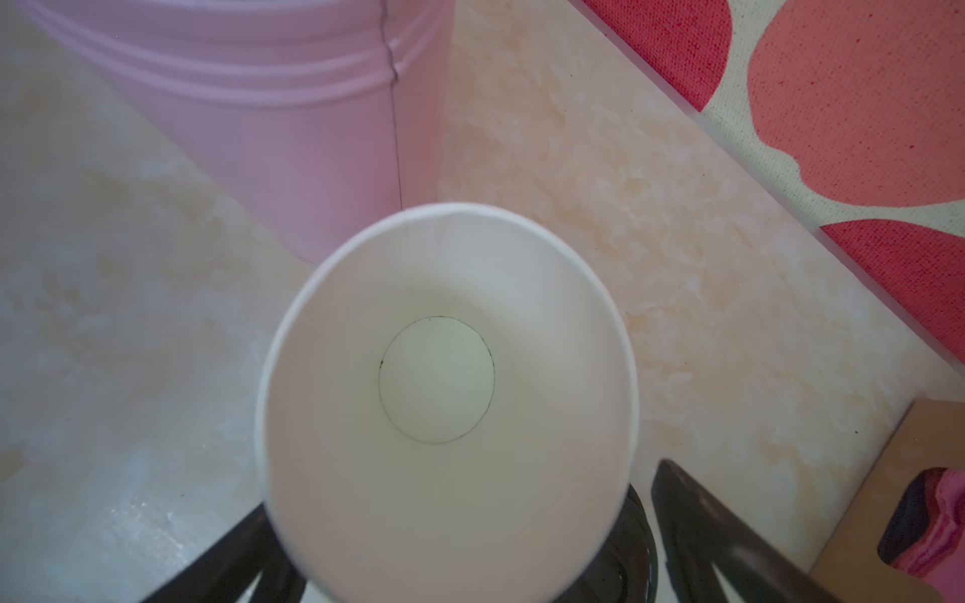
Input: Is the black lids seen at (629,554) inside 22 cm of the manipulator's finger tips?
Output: Yes
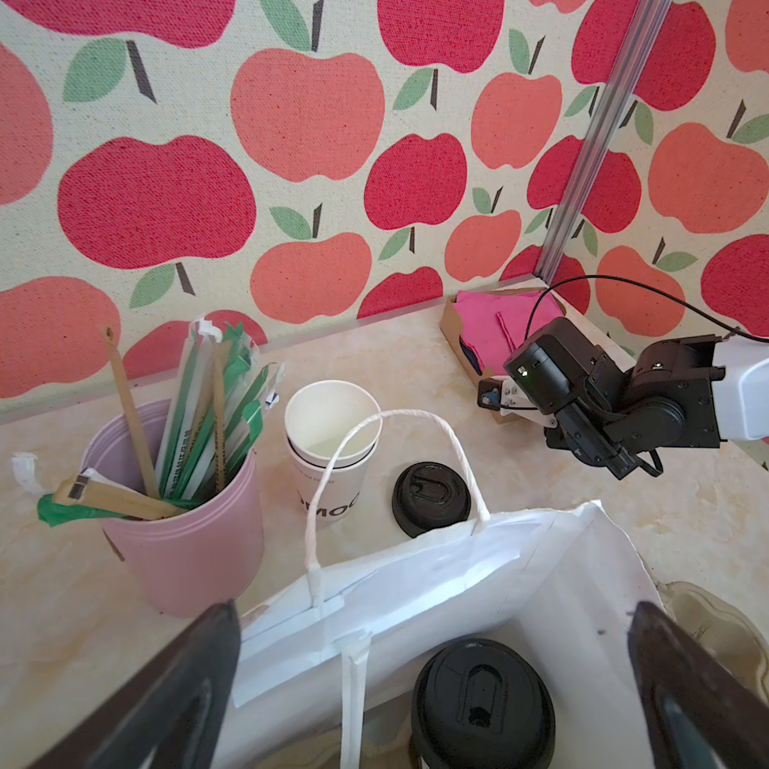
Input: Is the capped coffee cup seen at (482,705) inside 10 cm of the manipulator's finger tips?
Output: No
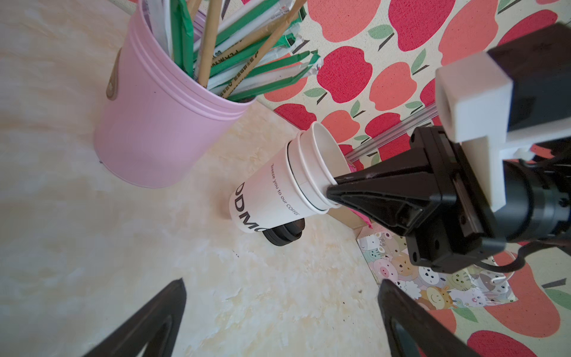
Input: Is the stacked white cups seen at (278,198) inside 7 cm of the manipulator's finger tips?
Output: No
